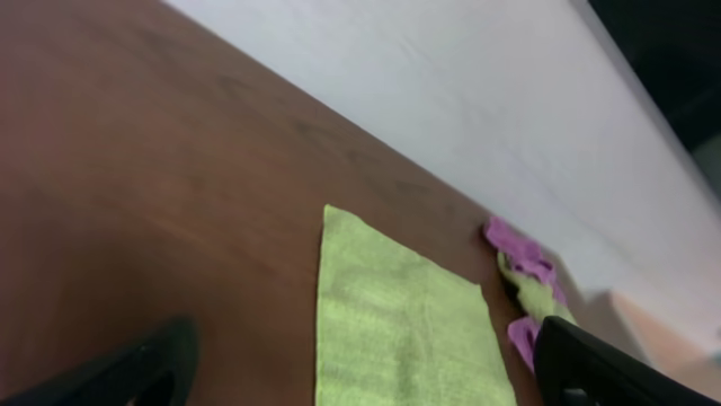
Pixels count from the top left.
Relative to the camera, is point 380,125 nearer than point 454,370?
nope
Relative to the camera, is point 701,306 nearer than point 661,87?
nope
Relative to the camera, is point 195,303 nearer than point 394,205?
yep
how far apart point 380,125 and point 701,306
approximately 1495 millimeters
what depth is point 59,337 at
approximately 200 millimeters
What is the Euclidean distance between point 59,337 and point 454,370?
approximately 366 millimeters
